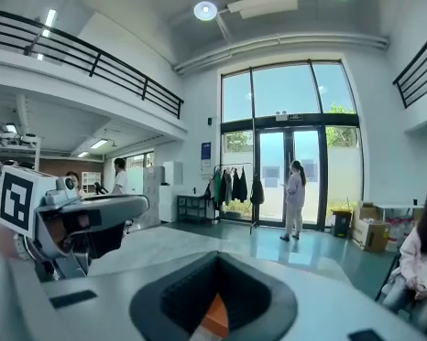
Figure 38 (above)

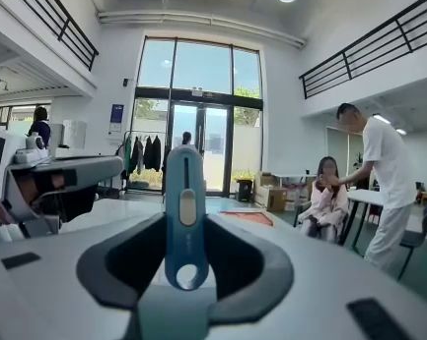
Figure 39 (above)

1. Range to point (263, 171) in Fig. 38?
3.21 metres
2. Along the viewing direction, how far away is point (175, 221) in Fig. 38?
3.54 metres
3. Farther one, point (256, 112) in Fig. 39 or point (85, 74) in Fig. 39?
point (256, 112) in Fig. 39
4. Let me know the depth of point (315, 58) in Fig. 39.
3.11 metres
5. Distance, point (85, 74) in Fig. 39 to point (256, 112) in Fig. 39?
4.35 metres
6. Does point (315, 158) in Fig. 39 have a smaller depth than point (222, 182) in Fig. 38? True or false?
false
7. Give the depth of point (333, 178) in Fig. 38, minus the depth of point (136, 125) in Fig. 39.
-0.73 metres
